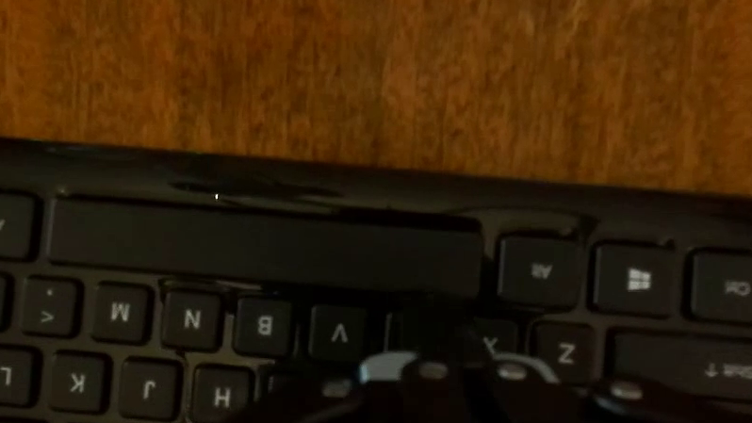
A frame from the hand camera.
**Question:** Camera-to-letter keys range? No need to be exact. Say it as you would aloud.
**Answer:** eighteen centimetres

